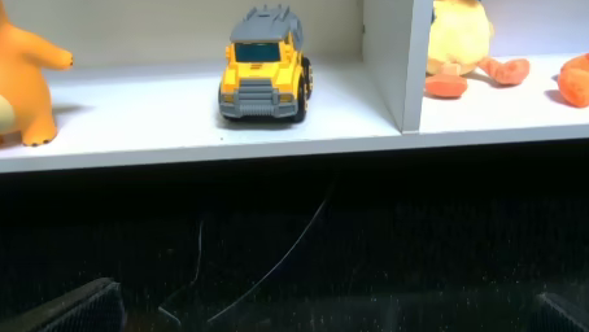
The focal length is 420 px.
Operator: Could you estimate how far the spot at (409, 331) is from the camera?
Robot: 26.6 cm
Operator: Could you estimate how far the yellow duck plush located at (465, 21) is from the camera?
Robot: 36.1 cm
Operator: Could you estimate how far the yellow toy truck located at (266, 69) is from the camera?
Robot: 29.5 cm
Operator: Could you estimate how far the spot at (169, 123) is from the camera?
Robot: 33.1 cm
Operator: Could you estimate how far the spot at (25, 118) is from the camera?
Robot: 30.5 cm
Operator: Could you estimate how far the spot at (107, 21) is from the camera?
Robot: 43.9 cm
